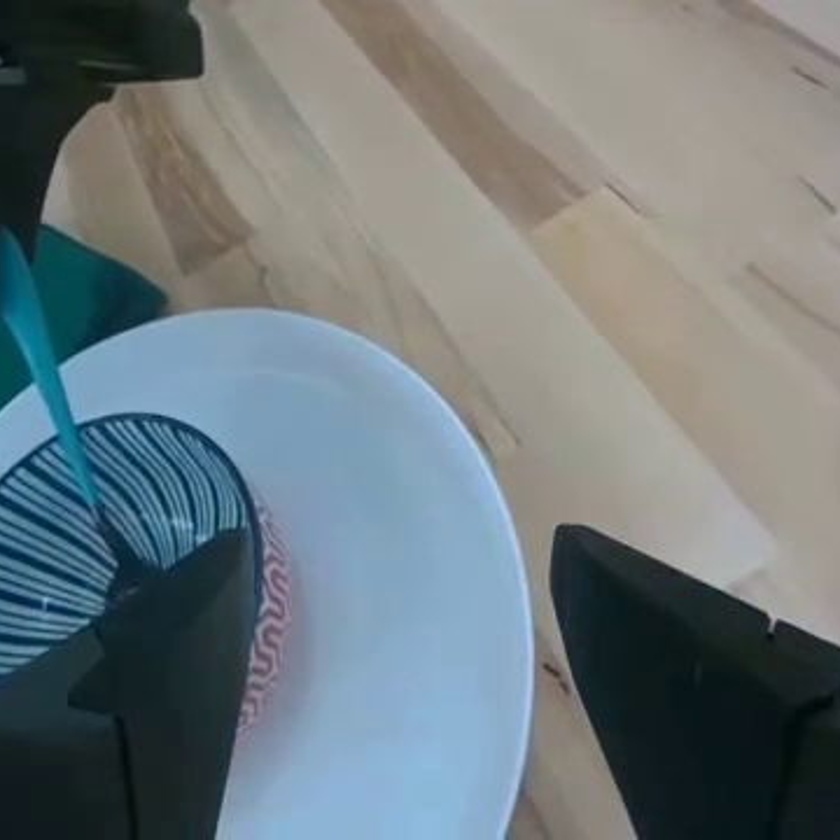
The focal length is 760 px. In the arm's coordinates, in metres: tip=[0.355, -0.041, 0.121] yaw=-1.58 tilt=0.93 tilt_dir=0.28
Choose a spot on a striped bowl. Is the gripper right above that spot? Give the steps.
Striped bowl: pixel (31, 568)
Where the gripper would land: (518, 689)
Gap right in the picture ≈ -0.157 m
Gap up in the picture ≈ 0.048 m
Picture right, in the arm's axes = (cos(yaw), sin(yaw)) = (cos(-1.58), sin(-1.58)) = (-0.009, -1.000)
Picture up, in the arm's axes = (-sin(yaw), cos(yaw)) = (1.000, -0.009)
Move = gap right × picture right + gap up × picture up = -0.157 × (-0.009, -1.000) + 0.048 × (1.000, -0.009) = (0.049, 0.157) m
Goal = tip + move = (0.355, -0.041) + (0.049, 0.157) = (0.404, 0.116) m
Distance to move = √(0.049² + 0.157²) = 0.164 m
Lined up (within 0.02 m)? 0.164 ≥ 0.02, so no
